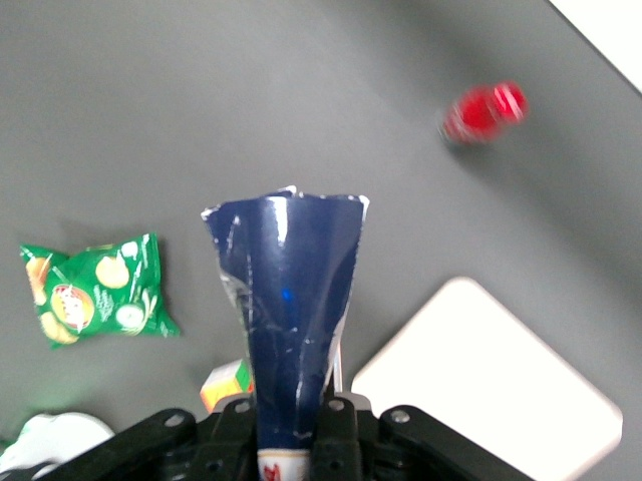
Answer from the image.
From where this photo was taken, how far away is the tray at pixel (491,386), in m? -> 0.473 meters
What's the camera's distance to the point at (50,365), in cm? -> 51.7 centimeters
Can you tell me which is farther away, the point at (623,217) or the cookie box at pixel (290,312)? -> the point at (623,217)
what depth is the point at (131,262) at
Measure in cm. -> 44.2 centimeters
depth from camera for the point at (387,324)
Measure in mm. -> 499 millimeters
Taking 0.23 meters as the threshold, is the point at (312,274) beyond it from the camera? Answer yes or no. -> no
